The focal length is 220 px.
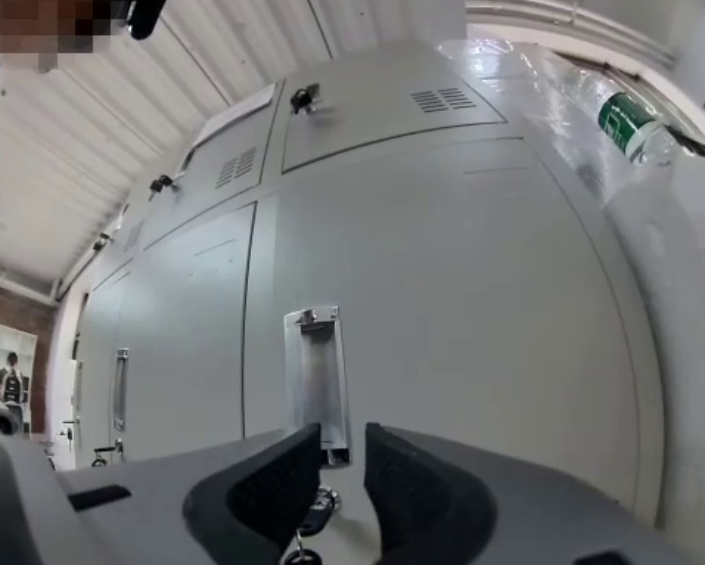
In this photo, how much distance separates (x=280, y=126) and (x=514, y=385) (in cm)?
40.9

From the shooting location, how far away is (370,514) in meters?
0.091

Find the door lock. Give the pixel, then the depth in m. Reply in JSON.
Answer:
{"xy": [322, 502], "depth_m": 0.095}

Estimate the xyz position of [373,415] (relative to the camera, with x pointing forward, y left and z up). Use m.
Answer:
(0.118, -0.013, -0.079)

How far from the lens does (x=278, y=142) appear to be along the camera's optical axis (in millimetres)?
278

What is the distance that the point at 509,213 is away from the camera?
14.8 cm

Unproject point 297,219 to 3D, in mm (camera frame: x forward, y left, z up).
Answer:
(201, 50, 59)

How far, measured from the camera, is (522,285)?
0.125 meters

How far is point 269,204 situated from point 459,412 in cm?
24.4

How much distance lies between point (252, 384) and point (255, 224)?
0.502 ft

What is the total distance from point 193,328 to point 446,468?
0.228 m

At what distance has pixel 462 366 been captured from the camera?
11.7cm

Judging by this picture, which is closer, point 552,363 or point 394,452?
point 394,452

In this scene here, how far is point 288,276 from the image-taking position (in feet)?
0.580

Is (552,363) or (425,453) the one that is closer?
(425,453)

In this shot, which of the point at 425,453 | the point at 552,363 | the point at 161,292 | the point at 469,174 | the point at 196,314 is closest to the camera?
the point at 425,453

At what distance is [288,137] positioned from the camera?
0.275 meters

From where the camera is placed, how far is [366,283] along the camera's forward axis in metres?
0.155
